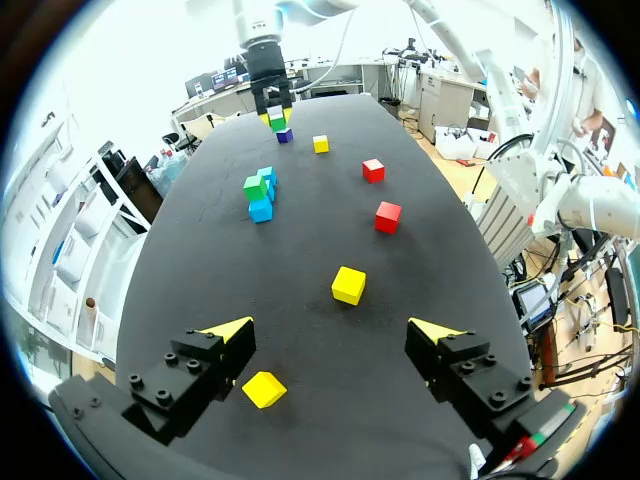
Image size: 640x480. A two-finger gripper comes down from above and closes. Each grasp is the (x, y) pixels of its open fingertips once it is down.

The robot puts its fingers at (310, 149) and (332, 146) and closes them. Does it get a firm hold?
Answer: Yes

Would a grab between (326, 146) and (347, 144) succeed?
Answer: No

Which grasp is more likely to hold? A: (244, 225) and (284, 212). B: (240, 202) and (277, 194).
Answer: B

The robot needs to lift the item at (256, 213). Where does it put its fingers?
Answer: [[244, 202], [273, 195]]

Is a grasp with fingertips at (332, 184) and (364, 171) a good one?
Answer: No

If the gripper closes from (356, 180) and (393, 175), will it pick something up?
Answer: Yes

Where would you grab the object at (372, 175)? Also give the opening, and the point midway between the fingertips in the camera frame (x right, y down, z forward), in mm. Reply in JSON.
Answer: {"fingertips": [[358, 178], [388, 171]], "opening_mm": 62, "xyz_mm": [81, -129, 369]}

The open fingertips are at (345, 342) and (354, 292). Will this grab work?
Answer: No

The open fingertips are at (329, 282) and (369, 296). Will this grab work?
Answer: Yes

